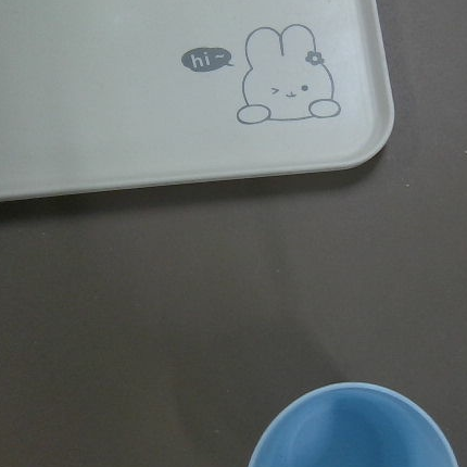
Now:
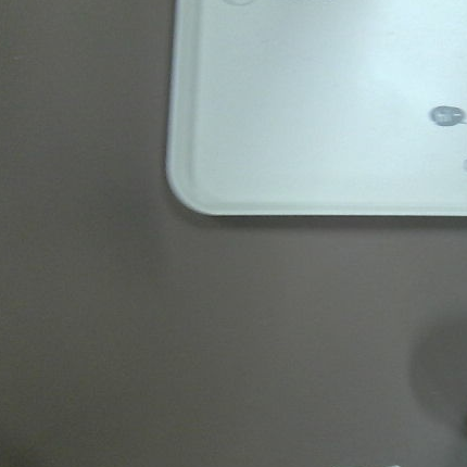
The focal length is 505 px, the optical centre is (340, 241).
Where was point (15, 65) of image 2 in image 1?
out of view
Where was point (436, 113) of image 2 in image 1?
[190, 57]
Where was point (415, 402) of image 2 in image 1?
[183, 446]
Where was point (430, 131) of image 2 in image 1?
[184, 80]
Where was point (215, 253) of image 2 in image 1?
out of view
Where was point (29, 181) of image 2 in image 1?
out of view
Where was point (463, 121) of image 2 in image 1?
[229, 62]
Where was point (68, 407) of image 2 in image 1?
out of view
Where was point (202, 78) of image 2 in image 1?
out of view
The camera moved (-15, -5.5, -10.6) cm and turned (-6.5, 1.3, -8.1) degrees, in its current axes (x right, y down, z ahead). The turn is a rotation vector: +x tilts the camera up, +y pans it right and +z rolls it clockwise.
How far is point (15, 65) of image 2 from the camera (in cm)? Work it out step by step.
Same point in image 1: out of view, so can't triangulate
Estimated depth ≈ 34.3 cm
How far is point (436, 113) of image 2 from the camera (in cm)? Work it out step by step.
Same point in image 1: (190, 57)
Lens distortion: small
Without the rotation = (190, 57) rotated by (6.5, -1.3, 8.1) degrees = (203, -34)
Disparity in x = 203 - 436 = -233 px
Pixels from centre = 203 - 340 = -137 px
Depth = (focal length * move right - pixels from centre * move ahead) / disparity = (505 * (-15) - (-137) * (-10.6)) / (-233) = (-7575 - 1452.2) / (-233) = -9027.2 / (-233) = 38.7 cm
